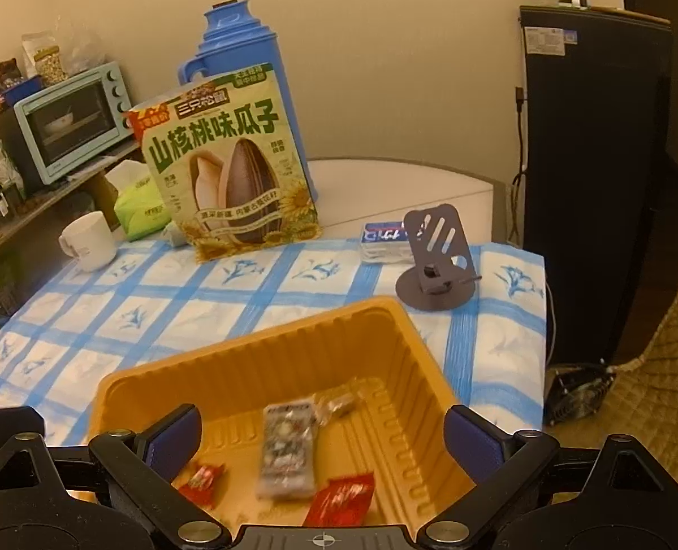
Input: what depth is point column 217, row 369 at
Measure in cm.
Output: 34.4 centimeters
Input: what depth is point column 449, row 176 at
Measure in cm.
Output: 71.3 centimeters
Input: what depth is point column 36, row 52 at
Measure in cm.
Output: 108.4 centimeters
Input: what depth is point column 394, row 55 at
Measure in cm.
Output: 101.4 centimeters
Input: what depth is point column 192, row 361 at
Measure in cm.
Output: 33.8 centimeters
